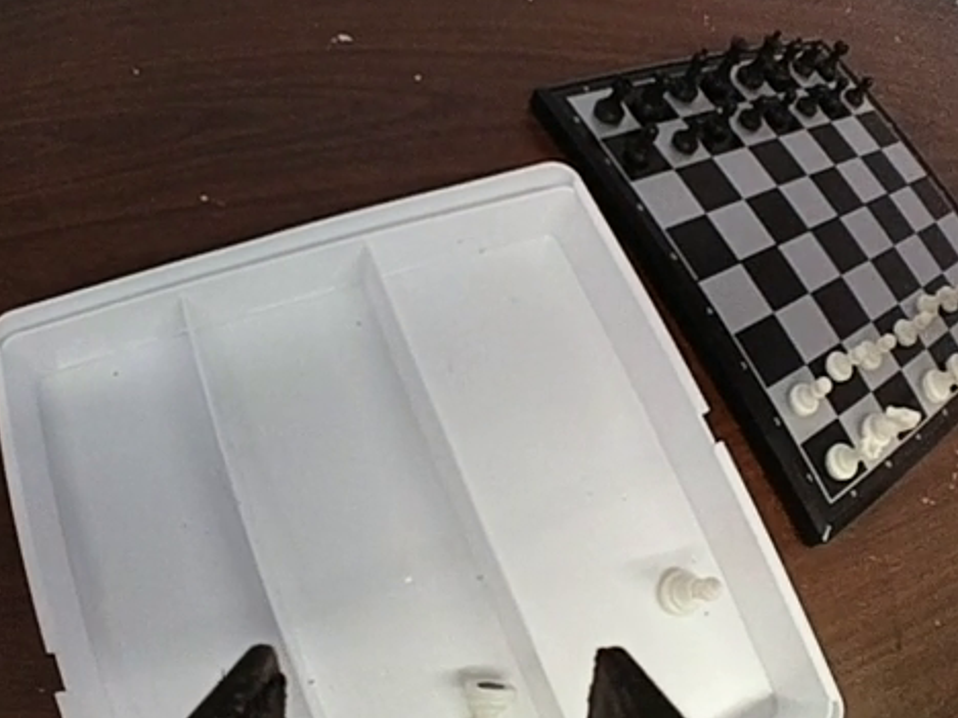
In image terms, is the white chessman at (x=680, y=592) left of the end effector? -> No
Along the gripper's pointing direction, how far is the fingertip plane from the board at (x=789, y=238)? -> 28 cm in the pointing direction.
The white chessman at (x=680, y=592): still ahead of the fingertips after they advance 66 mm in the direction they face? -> Yes
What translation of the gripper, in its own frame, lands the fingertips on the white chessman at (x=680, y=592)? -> Move 10 cm to the right, 13 cm down and 13 cm forward.
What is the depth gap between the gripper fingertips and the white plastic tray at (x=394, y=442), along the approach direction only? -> 17 cm from the fingertips.
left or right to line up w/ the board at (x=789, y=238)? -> Right!
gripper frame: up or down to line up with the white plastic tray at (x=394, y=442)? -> You'd move down.
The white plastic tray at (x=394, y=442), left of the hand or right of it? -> left
